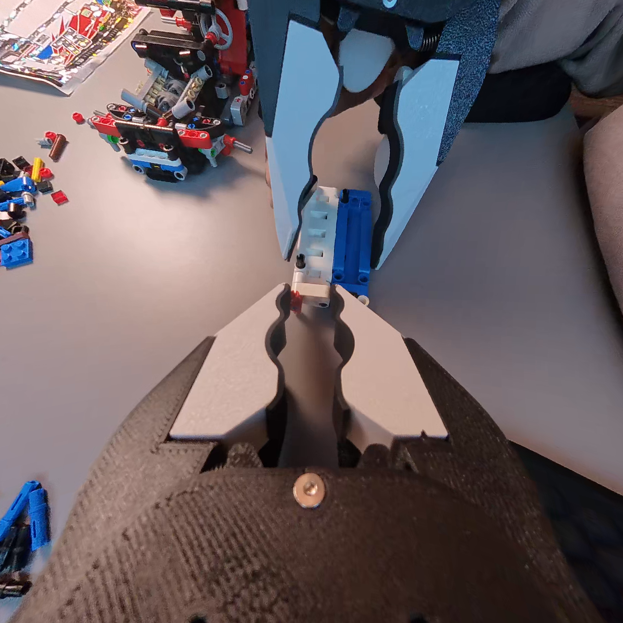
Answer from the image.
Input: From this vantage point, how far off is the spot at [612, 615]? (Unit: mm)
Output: 100 millimetres
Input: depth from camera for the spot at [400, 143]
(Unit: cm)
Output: 12.9 centimetres
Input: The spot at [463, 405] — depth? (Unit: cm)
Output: 7.1 centimetres
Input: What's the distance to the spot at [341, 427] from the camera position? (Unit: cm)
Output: 7.6 centimetres
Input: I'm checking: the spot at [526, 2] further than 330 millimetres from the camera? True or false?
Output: false
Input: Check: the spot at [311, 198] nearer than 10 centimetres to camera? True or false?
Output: false
